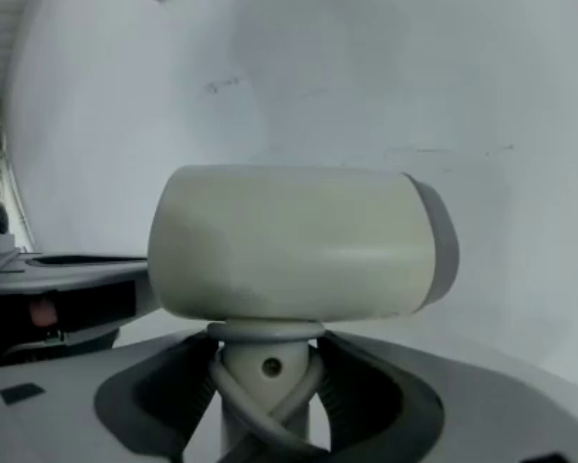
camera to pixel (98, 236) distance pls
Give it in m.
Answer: 0.510 m
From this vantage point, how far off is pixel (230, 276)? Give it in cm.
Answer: 6.3 cm
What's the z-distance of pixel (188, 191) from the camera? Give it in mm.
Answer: 71 mm
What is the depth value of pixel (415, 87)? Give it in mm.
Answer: 195 mm
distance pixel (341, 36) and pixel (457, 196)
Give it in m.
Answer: 0.236 m
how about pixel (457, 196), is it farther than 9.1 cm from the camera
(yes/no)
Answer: yes
